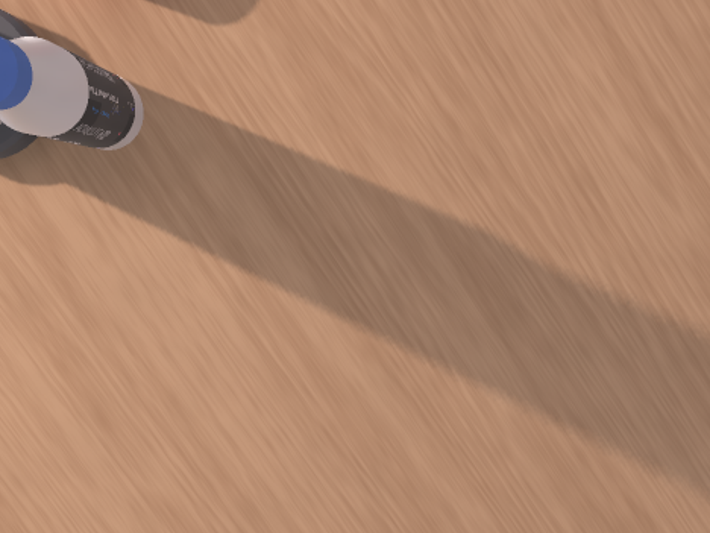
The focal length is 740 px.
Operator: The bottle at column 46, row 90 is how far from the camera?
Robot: ~0.336 metres.
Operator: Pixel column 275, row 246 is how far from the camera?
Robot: ~0.452 metres.
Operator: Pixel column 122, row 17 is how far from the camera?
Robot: ~0.446 metres.
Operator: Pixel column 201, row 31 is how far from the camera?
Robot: ~0.444 metres.
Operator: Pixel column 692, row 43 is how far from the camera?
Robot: ~0.433 metres.
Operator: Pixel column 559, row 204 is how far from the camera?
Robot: ~0.443 metres.
